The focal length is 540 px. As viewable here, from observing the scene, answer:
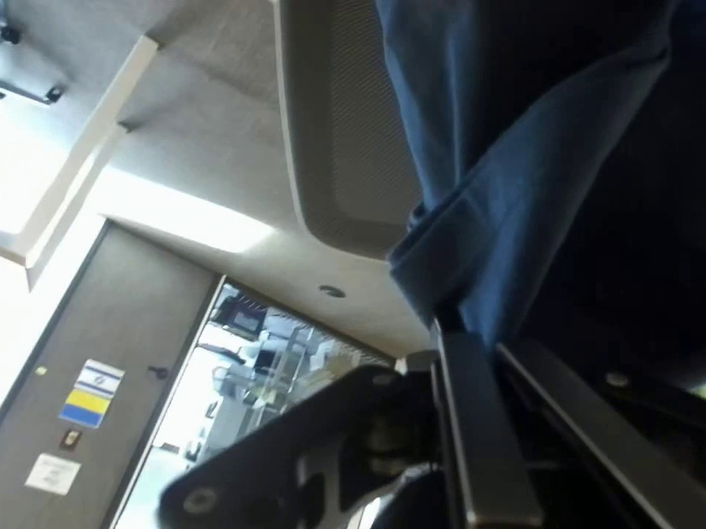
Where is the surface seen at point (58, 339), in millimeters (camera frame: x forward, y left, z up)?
(3991, 2152, -547)

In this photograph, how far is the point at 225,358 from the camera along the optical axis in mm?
4652

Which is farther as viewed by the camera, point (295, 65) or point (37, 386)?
point (37, 386)

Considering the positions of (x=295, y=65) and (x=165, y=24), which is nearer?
(x=295, y=65)

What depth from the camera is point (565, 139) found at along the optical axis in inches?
5.00

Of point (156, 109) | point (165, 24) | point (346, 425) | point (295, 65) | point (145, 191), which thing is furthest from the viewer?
point (145, 191)

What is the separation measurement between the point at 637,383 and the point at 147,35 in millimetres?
2410

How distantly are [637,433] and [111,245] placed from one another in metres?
4.642

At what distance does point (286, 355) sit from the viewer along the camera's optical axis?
16.098 feet

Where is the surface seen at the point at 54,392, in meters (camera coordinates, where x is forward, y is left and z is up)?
(3.906, 2.139, -0.920)

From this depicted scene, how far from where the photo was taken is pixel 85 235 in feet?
13.864

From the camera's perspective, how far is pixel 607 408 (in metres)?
0.101

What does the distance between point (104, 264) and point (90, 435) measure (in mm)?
1275

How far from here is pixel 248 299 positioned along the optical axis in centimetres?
484.7

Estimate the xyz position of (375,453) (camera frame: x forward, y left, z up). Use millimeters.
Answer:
(120, -5, -42)

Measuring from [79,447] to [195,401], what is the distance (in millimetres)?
891

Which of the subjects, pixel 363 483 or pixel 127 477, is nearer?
pixel 363 483

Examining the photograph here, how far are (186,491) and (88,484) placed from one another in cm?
453.0

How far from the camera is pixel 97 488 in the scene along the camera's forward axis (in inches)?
154.94

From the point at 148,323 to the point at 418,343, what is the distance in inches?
87.31

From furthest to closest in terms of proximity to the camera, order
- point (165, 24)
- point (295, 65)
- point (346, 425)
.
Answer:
point (165, 24) → point (295, 65) → point (346, 425)

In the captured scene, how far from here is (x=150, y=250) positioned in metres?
4.442

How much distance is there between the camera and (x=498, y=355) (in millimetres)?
137
